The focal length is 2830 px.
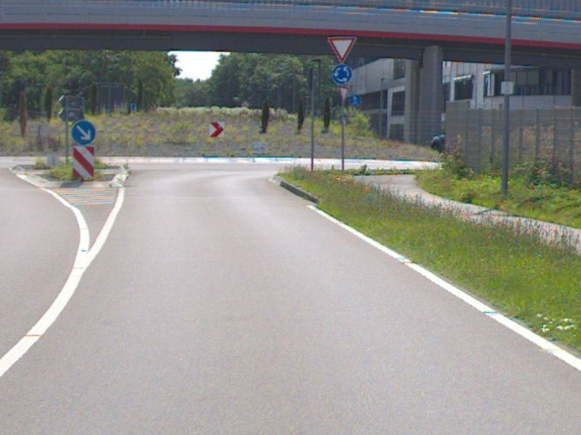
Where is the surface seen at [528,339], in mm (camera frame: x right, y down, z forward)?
(1675, 857, 19857)

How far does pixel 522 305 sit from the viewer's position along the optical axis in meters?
23.4

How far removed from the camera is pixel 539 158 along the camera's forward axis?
62748 millimetres

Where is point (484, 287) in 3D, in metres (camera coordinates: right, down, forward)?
(1.77, 0.63, 25.90)

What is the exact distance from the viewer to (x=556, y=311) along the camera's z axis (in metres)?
22.0

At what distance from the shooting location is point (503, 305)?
23624 millimetres

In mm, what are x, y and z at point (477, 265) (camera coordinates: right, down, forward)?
(1901, 489, 28709)

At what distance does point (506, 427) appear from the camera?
1420cm

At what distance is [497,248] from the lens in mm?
31130

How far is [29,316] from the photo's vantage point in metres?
22.6

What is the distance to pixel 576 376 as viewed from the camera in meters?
17.0

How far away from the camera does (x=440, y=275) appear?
2850cm
